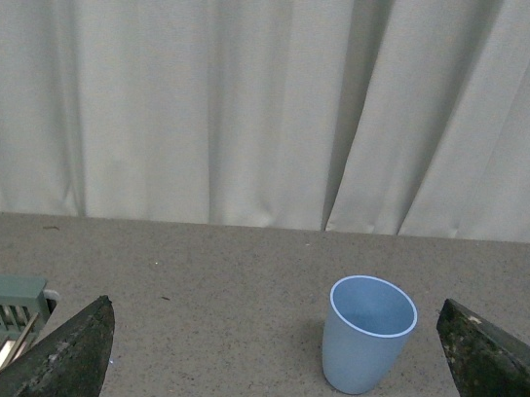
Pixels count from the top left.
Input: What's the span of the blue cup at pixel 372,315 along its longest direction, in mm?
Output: 117
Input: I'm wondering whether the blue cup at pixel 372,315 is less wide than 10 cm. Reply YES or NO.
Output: YES.
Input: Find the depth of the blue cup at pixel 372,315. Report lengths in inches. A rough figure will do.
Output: 16
